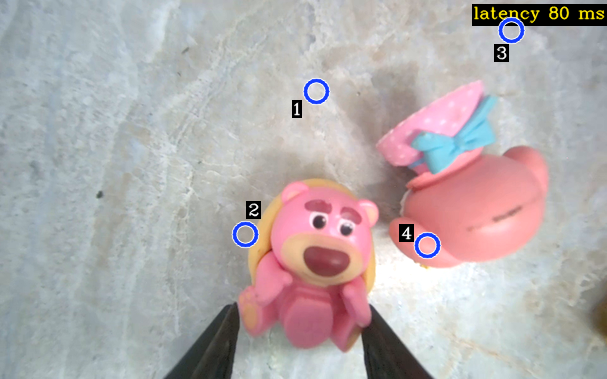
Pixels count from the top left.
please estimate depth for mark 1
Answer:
In this image, the depth of mark 1 is roughly 97mm.
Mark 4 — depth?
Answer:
From the lens, mark 4 is about 78mm away.
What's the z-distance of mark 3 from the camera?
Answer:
Mark 3 lies at roughly 97mm from the camera.
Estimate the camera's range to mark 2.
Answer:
Relative to the camera, mark 2 sits at a depth of 102mm.
